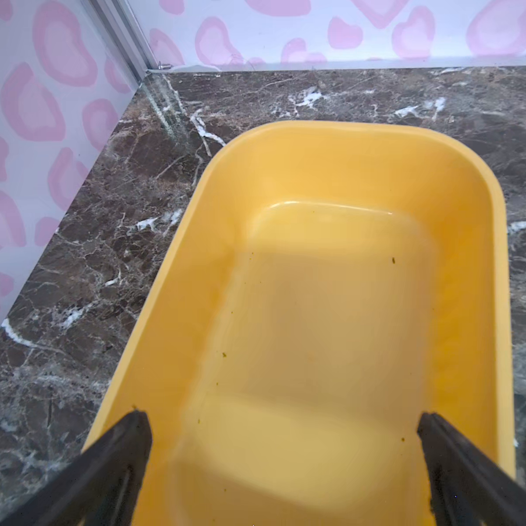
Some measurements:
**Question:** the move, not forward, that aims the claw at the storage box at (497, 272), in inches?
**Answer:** Approximately 3.7 inches right and 1.0 inches up.

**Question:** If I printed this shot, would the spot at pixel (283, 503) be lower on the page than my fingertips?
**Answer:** Yes.

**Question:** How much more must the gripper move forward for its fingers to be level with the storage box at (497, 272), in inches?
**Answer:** The storage box at (497, 272) is 2.0 inches ahead.

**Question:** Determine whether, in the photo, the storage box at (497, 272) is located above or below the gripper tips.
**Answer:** In the photo, the storage box at (497, 272) is above the gripper tips.

